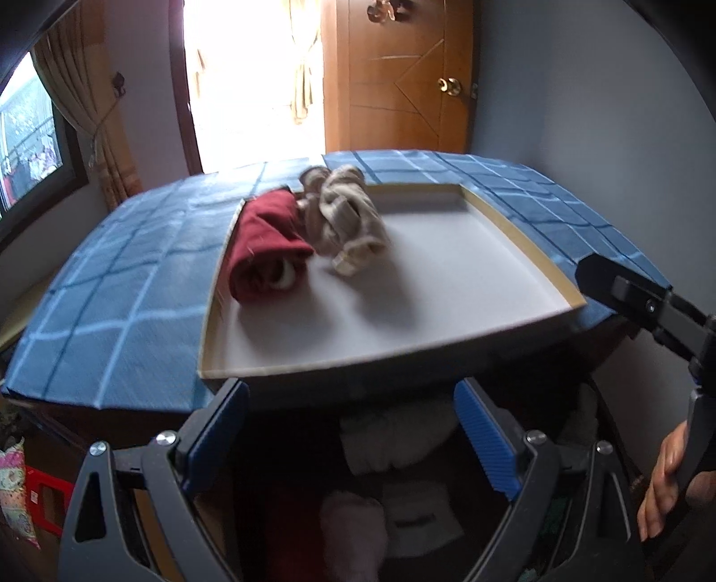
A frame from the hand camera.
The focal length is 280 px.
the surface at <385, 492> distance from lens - 224 mm.
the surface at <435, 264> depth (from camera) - 258 mm.
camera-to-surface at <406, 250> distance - 274 mm.
